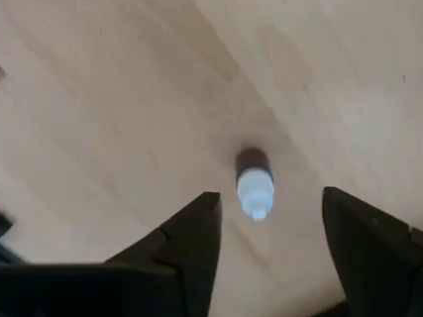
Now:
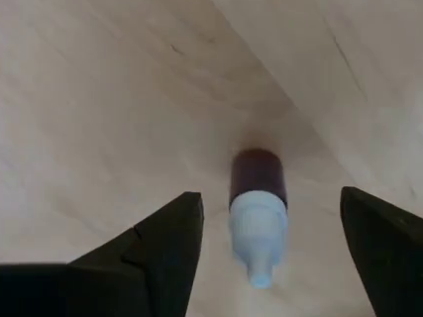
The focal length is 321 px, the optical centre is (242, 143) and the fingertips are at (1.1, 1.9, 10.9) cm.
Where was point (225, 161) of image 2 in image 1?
[231, 157]
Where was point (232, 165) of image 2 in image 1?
[236, 160]
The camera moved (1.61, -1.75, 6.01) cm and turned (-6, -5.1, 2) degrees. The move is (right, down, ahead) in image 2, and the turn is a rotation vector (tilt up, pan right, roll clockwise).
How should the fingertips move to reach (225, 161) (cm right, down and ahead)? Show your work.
Match in image 1: (231, 157)
Lens distortion: small
With the camera's turn undone = (231, 157) rotated by (6, 5.1, -2) degrees = (260, 123)
Parallax in y = 123 − 161 = -38 px
Pixels from centre = 123 − 143 = -20 px
Depth = (focal length × move down − pixels from centre × move ahead) ÷ parallax = (321 × (-1.75) − (-20) × 6.01) ÷ (-38) = (-561.75 − (-120.2)) ÷ (-38) = -441.55 ÷ (-38) = 11.6 cm
Right of the camera = (x − centre x) × depth ÷ focal length = (225 − 242) × 11.6 ÷ 321 = -0.6 cm
Down from the camera = (y − centre y) × depth ÷ focal length = (161 − 143) × 11.6 ÷ 321 = 0.7 cm
Offset = (right, down, depth) − fingertips = (-0.6, 0.7, 11.6) − (1.1, 1.9, 10.9) = (-1.7, -1.2, 0.7) cm
Would closing now pinch that exact spot? maybe
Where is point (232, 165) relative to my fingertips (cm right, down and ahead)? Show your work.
Match in image 1: (236, 160)
Lens distortion: small
With the camera's turn undone = (236, 160) rotated by (6, 5.1, -2) degrees = (265, 126)
Parallax in y = 126 − 165 = -39 px
Pixels from centre = 126 − 143 = -17 px
Depth = (focal length × move down − pixels from centre × move ahead) ÷ parallax = (321 × (-1.75) − (-17) × 6.01) ÷ (-39) = (-561.75 − (-102.17)) ÷ (-39) = -459.58 ÷ (-39) = 11.8 cm
Right of the camera = (x − centre x) × depth ÷ focal length = (232 − 242) × 11.8 ÷ 321 = -0.4 cm
Down from the camera = (y − centre y) × depth ÷ focal length = (165 − 143) × 11.8 ÷ 321 = 0.8 cm
Offset = (right, down, depth) − fingertips = (-0.4, 0.8, 11.8) − (1.1, 1.9, 10.9) = (-1.5, -1.1, 0.9) cm
Would closing now pinch that exact spot? maybe
